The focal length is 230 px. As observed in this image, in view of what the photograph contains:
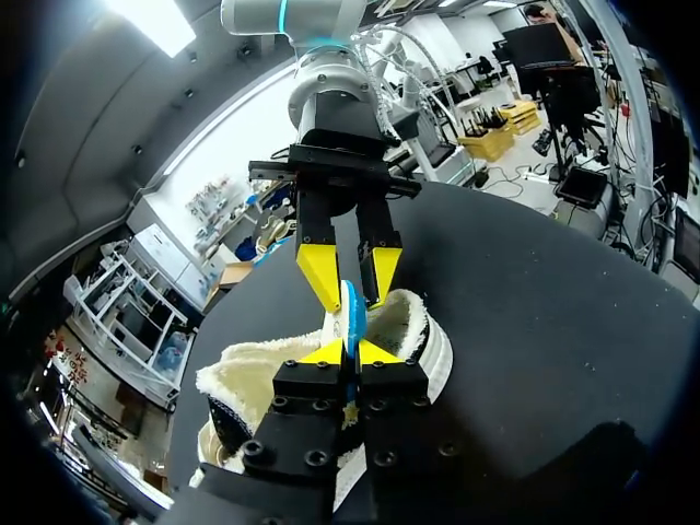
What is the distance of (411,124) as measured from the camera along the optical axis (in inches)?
44.02

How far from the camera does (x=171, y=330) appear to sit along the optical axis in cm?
238.8

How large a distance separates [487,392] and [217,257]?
3.65 m

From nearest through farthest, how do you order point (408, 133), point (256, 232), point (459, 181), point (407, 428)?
point (407, 428) → point (408, 133) → point (256, 232) → point (459, 181)

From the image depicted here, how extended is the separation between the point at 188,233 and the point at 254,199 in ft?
5.61

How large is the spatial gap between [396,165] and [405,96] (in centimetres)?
64.6

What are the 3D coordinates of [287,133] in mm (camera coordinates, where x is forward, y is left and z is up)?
(3959, 1276, 2402)

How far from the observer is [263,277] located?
501 millimetres

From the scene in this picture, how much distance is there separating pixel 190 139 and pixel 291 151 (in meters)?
4.71

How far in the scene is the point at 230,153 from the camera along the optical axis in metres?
3.79

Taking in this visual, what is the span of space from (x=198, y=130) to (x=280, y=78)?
1895 millimetres

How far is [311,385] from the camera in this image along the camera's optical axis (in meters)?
0.07

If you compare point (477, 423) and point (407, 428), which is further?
point (477, 423)

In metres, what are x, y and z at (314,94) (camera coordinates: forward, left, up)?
(0.169, 0.034, 0.145)

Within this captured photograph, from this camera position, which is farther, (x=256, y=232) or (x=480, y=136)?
(x=480, y=136)

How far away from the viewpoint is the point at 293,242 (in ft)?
1.78

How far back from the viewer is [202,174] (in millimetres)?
3773

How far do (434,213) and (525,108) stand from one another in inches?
103.38

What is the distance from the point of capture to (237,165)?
12.913 feet

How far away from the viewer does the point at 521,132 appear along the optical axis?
1.66 meters

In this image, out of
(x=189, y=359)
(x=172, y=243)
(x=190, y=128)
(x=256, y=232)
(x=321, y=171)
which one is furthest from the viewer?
(x=172, y=243)

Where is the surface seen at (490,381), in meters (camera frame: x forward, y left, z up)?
(0.112, -0.088, -0.079)

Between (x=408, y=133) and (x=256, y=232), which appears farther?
(x=256, y=232)
